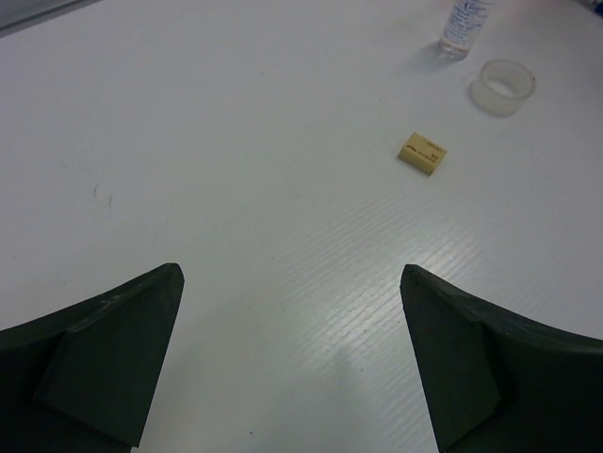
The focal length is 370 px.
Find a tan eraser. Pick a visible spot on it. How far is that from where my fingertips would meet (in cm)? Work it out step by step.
Where the fingertips would meet: at (289, 272), depth ~ 14.9 cm
Tan eraser: at (422, 153), depth ~ 29.7 cm
Forward = object depth - fingertip depth = 29.7 - 14.9 = 14.8 cm
Right of the fingertips ~ 10.2 cm
Down from the fingertips ~ -7.9 cm
Total distance = sqrt(forward**2 + right**2 + down**2) = sqrt(14.8**2 + 10.2**2 + (-7.9)**2) = 19.6 cm
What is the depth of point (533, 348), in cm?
6.5
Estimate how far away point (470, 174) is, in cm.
30.4
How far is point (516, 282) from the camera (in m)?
0.266
